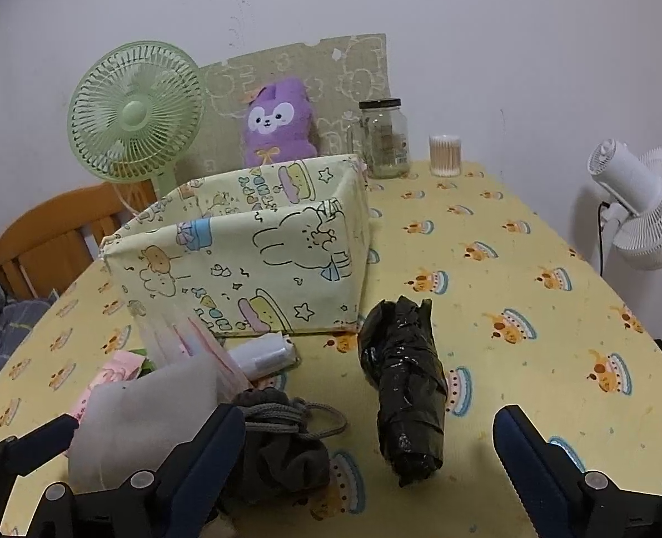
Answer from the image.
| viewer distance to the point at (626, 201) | 48 cm. |
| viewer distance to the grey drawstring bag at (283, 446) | 14 cm. |
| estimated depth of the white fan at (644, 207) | 45 cm. |
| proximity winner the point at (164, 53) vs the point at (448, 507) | The point at (448, 507). |
